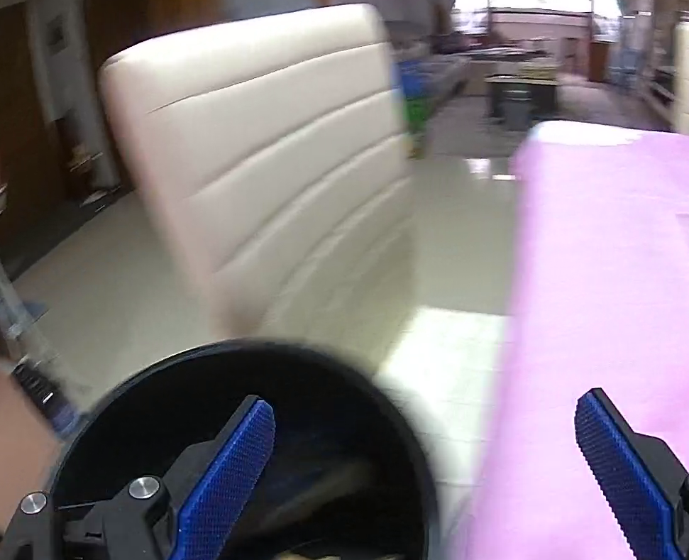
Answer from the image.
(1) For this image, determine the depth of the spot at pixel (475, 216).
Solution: Roughly 197.8 cm from the viewpoint.
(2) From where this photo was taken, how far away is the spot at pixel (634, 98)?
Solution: I'd estimate 362.8 cm.
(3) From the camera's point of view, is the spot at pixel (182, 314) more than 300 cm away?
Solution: Nope
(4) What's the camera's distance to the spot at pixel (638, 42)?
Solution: The camera is 372.5 cm from the spot at pixel (638, 42).
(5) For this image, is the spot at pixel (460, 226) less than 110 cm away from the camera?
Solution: Nope
